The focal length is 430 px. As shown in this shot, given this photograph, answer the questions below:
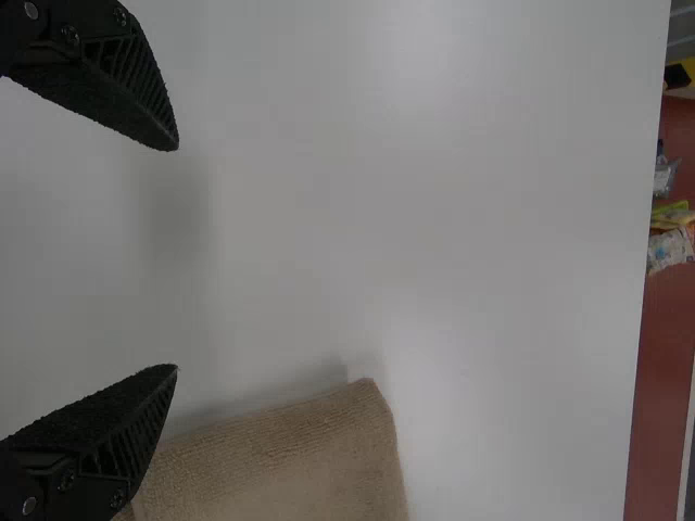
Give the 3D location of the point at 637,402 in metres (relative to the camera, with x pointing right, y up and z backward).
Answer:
(1.539, -0.772, -2.229)

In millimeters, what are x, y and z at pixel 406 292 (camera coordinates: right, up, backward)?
(45, -27, -321)

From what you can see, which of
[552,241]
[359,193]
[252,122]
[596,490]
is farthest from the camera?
[596,490]

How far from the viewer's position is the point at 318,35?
0.259m

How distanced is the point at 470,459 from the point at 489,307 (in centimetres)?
14.0

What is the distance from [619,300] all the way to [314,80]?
1.349 feet

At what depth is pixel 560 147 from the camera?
385 mm

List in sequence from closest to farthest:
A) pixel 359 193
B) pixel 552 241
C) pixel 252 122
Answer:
1. pixel 252 122
2. pixel 359 193
3. pixel 552 241

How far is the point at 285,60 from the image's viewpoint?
9.87 inches

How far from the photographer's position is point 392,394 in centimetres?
32.8

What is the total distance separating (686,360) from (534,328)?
2.791m

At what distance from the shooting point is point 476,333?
1.194ft

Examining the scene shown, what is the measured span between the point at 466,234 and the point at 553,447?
0.880ft

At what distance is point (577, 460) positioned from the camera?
0.467 metres

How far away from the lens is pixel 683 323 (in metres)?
2.380

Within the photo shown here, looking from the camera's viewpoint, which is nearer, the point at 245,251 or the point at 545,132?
the point at 245,251

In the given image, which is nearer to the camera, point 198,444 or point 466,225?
point 198,444

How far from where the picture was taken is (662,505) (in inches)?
100.34

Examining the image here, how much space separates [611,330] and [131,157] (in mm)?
492

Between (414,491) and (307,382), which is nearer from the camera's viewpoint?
(307,382)

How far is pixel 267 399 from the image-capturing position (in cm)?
27.6

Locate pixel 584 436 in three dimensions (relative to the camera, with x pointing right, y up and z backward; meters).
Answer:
(0.264, -0.201, -0.468)

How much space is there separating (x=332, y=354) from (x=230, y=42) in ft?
0.669
